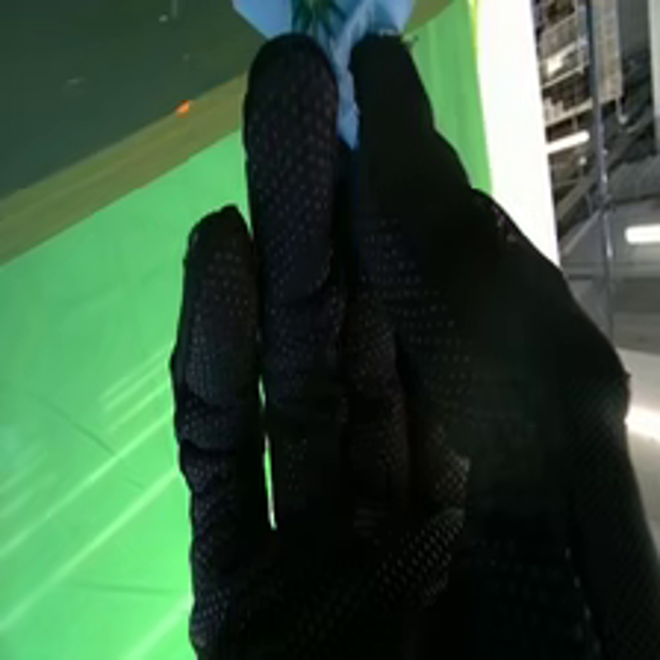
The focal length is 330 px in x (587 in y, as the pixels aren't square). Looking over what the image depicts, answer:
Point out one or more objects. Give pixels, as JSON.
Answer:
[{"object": "light blue flower", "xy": [349, 19]}]

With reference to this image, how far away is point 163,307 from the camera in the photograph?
1.514 ft
